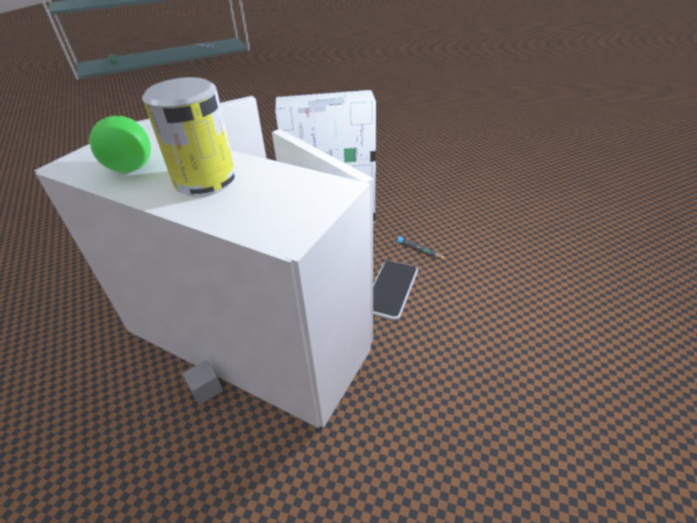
Checking: how far is the ball seen at (120, 144) from the can seen at (191, 135) (centimetres)? Digits only. -> 11.5
Distance from the block seen at (202, 382) to pixel (155, 336) (centimetres)? Digits only. -> 14.1
Between the block seen at (202, 382) and the phone seen at (392, 288), which is further from where the shot was taken? -> phone
Determine whether the can seen at (191, 135) is located at a distance greater than 30 cm from the camera. Answer yes or no. -> yes
I want to know how far pixel (418, 404) is from the camera. I need it in centimetres. Digits only. -> 62.7
Quick one: how much further out is pixel (155, 336) than the ball seen at (120, 144) (centimetres)? Digits only. -> 20.9
Work out how far pixel (678, 415) is from the camera's viewpoint. I need it in centimetres. Digits only. -> 60.0
Looking at this photo, is pixel (30, 517) farther from the camera than pixel (565, 183)? Answer yes or no. -> no
